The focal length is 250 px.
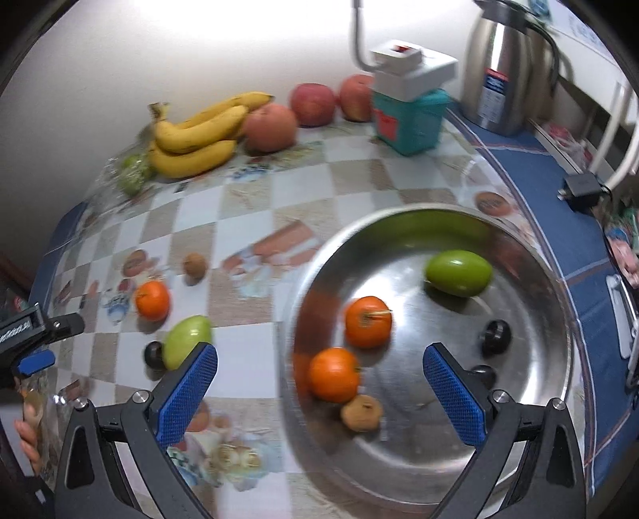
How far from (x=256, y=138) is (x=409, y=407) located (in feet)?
1.098

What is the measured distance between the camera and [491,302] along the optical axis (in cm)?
17.2

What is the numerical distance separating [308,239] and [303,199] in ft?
0.173

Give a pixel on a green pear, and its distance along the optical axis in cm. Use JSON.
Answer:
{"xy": [187, 339], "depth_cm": 16.4}

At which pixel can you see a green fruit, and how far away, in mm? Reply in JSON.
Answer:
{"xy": [458, 273], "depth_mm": 158}

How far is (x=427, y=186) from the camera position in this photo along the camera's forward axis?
238 mm

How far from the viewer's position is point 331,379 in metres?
0.138

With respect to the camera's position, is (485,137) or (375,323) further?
(485,137)

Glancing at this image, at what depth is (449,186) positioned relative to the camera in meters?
0.235

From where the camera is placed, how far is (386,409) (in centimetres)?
15.1

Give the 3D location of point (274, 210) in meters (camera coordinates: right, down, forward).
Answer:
(-0.046, -0.068, 0.249)

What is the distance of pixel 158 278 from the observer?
235 millimetres

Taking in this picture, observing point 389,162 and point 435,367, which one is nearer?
point 435,367

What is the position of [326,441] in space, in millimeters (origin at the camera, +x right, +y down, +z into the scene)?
(5, 104, 128)

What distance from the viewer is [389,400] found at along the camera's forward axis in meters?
0.154

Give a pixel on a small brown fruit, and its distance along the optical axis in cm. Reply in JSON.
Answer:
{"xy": [195, 264], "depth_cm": 21.0}

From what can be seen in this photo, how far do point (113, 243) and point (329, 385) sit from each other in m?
0.378

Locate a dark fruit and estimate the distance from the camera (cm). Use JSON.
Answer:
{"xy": [154, 354], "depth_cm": 17.3}

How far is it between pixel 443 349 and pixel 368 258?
0.367ft

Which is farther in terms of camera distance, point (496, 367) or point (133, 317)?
point (133, 317)

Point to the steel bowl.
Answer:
[531,256]

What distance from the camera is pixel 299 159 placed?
28.6 centimetres
